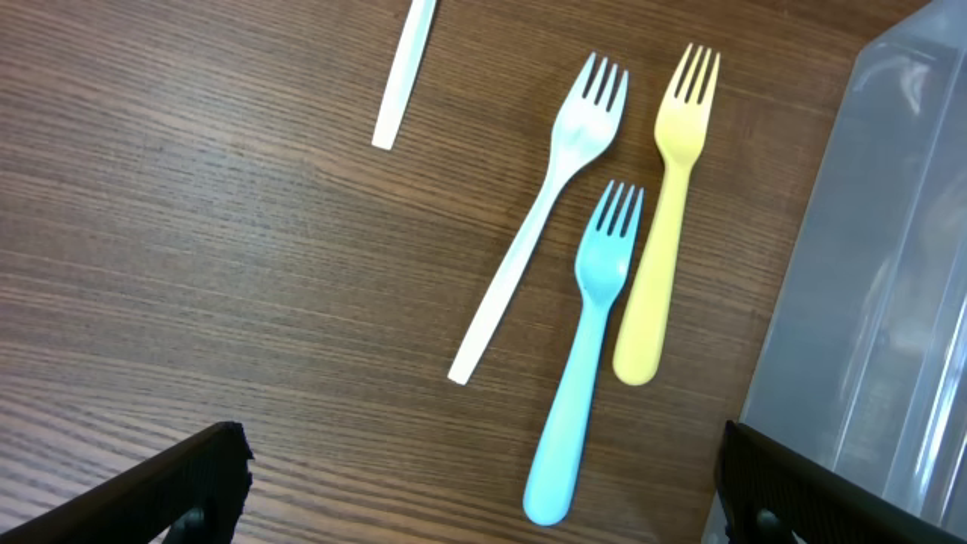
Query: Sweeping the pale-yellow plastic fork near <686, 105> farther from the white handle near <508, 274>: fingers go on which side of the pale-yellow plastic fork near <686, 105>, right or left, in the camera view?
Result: left
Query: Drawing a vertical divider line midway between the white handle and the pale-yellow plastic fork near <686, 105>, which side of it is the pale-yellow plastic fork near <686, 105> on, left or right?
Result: right
